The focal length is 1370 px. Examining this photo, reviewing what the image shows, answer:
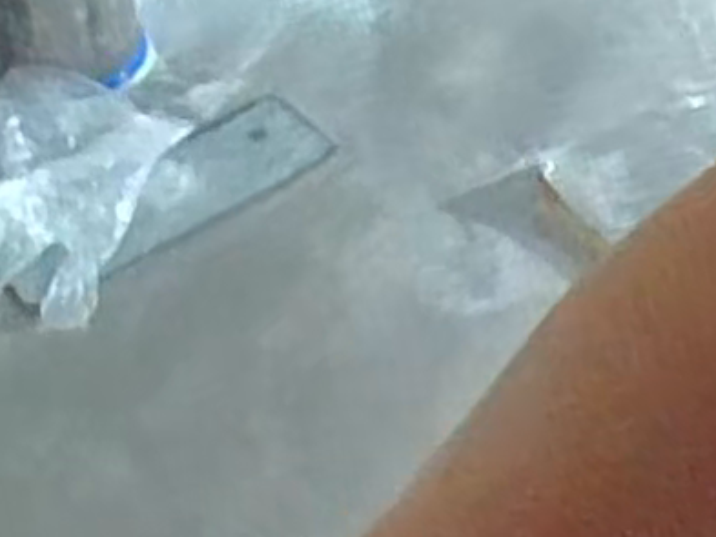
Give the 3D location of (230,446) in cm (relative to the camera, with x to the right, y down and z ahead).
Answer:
(-5.7, 7.9, 61.9)

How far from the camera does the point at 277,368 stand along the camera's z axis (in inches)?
25.89

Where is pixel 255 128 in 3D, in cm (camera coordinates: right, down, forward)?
(-5.9, -8.1, 78.8)

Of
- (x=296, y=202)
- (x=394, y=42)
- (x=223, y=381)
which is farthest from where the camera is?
(x=394, y=42)

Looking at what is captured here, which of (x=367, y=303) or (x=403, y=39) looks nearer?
(x=367, y=303)

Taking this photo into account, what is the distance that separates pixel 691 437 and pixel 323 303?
1.271 ft

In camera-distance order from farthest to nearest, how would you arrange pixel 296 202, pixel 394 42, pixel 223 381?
pixel 394 42 → pixel 296 202 → pixel 223 381

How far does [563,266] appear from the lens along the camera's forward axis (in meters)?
0.678

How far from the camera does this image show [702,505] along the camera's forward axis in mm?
318

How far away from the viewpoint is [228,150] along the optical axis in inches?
30.59

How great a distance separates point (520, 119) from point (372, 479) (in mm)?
265

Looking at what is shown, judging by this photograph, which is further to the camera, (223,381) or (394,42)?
(394,42)

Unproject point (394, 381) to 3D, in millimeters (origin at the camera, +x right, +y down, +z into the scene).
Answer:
(17, 52, 643)

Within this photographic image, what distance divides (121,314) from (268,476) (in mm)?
138

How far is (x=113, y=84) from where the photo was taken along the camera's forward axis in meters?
0.813

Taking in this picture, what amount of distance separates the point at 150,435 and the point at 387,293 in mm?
141

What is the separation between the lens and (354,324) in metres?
0.675

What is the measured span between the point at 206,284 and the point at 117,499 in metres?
0.136

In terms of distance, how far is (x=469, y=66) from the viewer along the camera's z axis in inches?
32.27

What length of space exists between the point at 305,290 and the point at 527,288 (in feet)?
0.369

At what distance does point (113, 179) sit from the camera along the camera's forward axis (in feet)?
2.392

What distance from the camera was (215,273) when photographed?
70.7 centimetres
